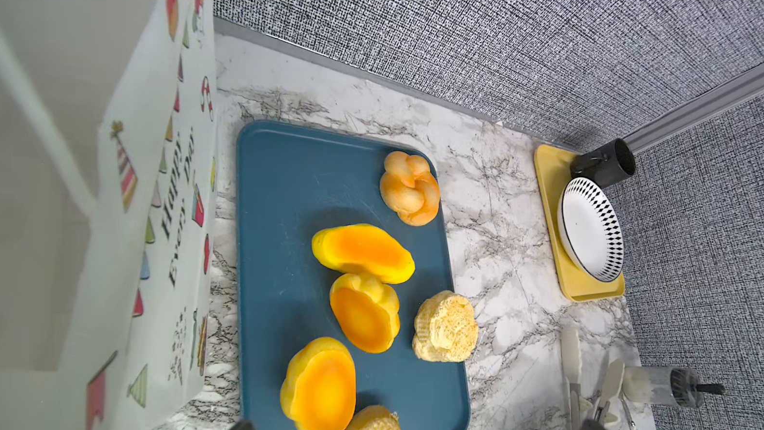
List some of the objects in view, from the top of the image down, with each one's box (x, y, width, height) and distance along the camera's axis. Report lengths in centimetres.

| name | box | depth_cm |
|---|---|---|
| black mug | [570, 138, 66, 50] | 65.9 |
| yellow tray | [534, 145, 91, 157] | 67.9 |
| braided bread roll | [380, 151, 60, 75] | 43.0 |
| white bowl | [557, 177, 67, 105] | 69.2 |
| white spatula | [595, 359, 30, 64] | 59.5 |

